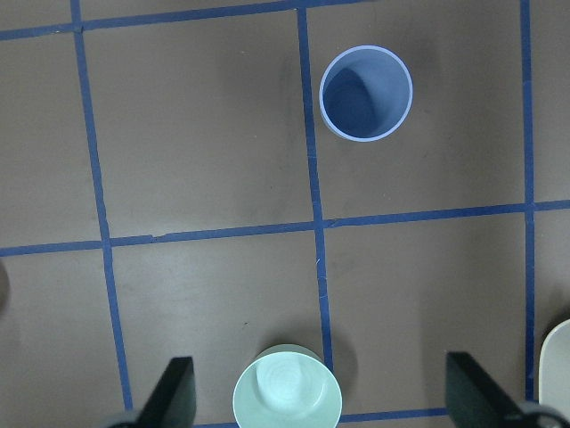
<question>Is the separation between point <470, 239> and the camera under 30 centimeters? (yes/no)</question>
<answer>no</answer>
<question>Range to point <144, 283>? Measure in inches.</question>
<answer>18.8 inches</answer>
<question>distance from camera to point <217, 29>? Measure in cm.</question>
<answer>44.0 centimeters</answer>
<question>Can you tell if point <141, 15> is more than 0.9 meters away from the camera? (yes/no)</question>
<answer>no</answer>
